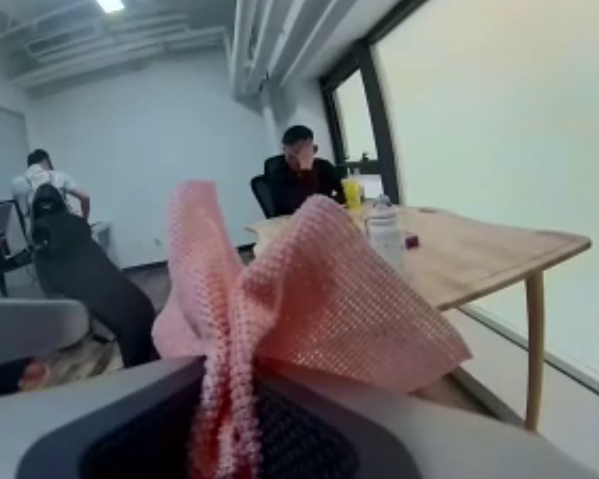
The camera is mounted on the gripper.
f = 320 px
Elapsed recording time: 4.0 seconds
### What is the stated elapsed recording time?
The stated elapsed recording time is 4.0 seconds.

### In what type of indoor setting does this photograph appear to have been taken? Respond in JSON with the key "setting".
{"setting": "office"}

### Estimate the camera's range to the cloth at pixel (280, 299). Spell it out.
eleven centimetres

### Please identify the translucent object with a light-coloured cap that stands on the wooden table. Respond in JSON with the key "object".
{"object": "bottle"}

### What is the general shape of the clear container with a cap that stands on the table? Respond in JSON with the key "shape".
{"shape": "cylindrical"}

